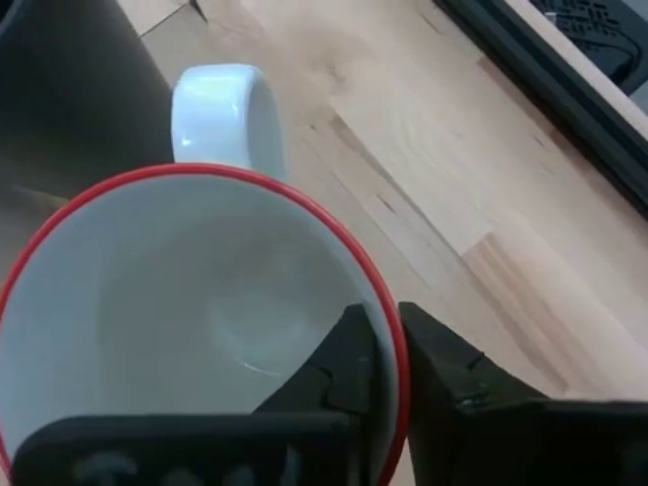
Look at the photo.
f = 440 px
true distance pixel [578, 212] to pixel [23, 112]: 26 cm
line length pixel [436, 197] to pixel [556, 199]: 7 cm
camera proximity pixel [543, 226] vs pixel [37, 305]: Pixel [37, 305]
